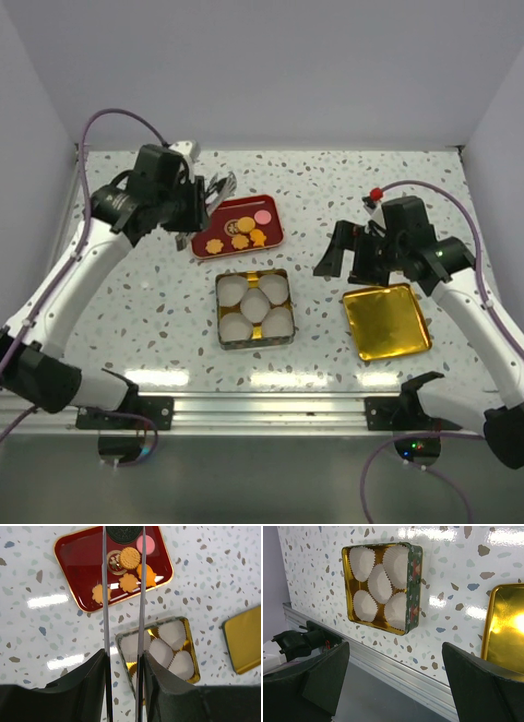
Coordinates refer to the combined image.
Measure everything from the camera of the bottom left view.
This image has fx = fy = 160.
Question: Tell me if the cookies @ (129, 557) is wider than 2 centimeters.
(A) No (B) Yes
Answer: B

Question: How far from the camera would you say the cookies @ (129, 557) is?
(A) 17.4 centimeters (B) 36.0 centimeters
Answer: B

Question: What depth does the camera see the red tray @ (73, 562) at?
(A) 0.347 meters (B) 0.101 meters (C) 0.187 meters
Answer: A

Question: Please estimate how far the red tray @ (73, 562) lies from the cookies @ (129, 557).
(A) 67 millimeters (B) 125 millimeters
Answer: B

